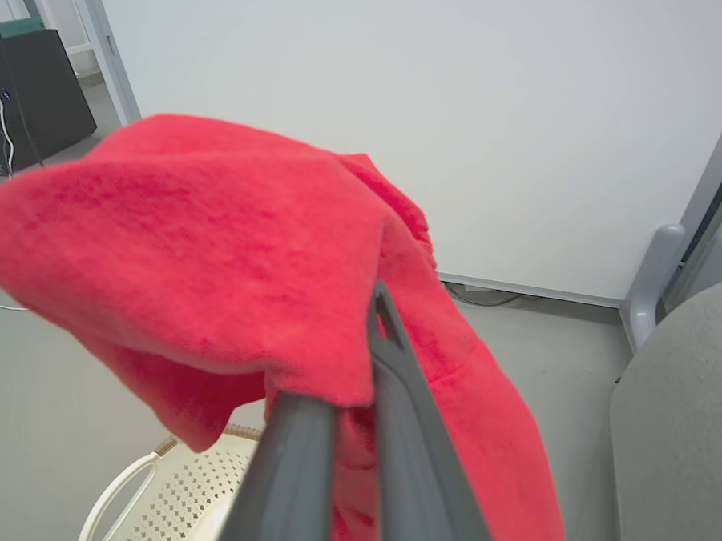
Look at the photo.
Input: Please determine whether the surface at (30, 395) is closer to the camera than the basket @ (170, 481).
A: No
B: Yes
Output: A: No
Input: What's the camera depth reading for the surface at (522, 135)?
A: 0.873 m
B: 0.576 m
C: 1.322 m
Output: B: 0.576 m
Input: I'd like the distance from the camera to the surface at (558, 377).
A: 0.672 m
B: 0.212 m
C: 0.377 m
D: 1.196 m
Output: A: 0.672 m
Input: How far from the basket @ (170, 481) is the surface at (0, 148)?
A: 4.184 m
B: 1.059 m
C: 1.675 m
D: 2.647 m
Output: C: 1.675 m
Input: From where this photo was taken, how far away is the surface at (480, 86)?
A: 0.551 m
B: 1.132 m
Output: A: 0.551 m
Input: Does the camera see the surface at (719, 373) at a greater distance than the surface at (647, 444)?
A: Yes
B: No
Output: B: No
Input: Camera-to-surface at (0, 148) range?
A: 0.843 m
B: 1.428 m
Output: B: 1.428 m
